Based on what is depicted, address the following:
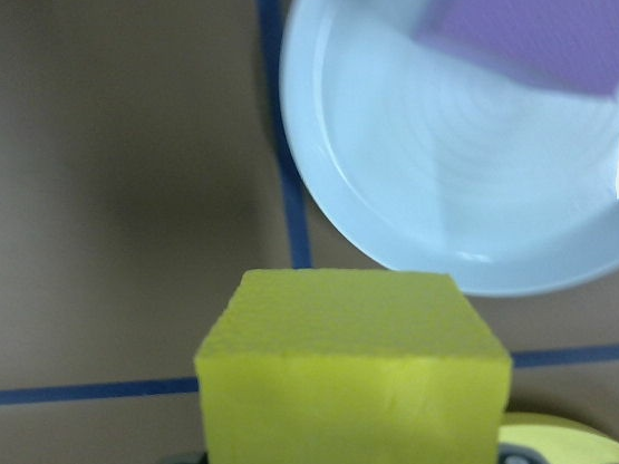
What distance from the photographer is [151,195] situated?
247 mm

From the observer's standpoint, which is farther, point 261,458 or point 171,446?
point 171,446

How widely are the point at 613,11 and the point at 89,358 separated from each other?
0.295 metres

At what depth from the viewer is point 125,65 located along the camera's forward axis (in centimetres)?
22.7

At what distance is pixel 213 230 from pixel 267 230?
2.6 centimetres

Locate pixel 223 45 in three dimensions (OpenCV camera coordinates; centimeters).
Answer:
(-3.7, -8.0, 22.2)

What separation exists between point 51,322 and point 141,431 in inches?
3.20

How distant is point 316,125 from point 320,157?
1.4cm

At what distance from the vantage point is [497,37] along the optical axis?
0.672 feet

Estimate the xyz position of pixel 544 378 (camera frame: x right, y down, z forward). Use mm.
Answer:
(122, 76, 269)

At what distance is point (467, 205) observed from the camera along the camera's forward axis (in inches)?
9.29

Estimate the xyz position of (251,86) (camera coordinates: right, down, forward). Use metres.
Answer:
(-0.026, -0.064, 0.227)

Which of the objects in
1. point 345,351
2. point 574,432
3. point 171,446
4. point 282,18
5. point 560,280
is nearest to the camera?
point 345,351

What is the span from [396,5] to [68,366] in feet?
0.818

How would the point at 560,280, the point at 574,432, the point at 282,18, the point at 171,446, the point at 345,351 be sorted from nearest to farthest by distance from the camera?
1. the point at 345,351
2. the point at 282,18
3. the point at 560,280
4. the point at 574,432
5. the point at 171,446

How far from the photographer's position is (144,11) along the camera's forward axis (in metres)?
0.219

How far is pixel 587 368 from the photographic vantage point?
266 mm

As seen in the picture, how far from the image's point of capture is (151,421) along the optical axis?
11.63 inches

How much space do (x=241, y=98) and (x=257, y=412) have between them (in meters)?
0.159

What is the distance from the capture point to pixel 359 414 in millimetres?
102

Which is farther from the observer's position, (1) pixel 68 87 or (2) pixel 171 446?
(2) pixel 171 446

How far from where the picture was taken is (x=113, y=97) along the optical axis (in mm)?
232

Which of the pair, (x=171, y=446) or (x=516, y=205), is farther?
(x=171, y=446)
